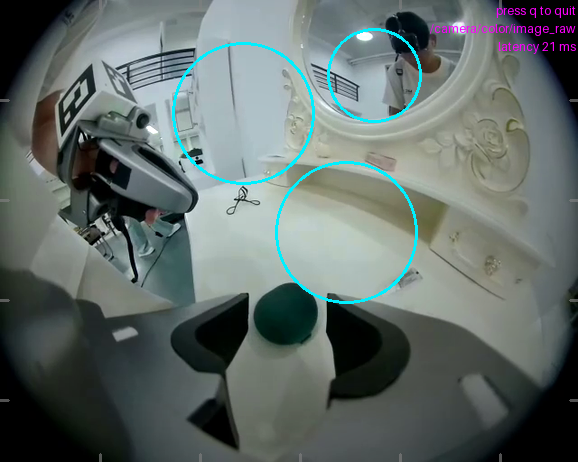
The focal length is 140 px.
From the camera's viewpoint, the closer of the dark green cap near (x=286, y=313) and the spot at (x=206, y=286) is the dark green cap near (x=286, y=313).
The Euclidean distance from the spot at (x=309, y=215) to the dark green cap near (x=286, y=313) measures 7.7 in.
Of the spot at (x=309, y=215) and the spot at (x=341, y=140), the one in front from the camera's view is the spot at (x=309, y=215).
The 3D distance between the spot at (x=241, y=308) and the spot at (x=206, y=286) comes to 3.5 in.
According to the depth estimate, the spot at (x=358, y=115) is 10.4 in from the camera.
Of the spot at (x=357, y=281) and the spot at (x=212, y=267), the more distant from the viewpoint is the spot at (x=212, y=267).
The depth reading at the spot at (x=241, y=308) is 3.2 in.
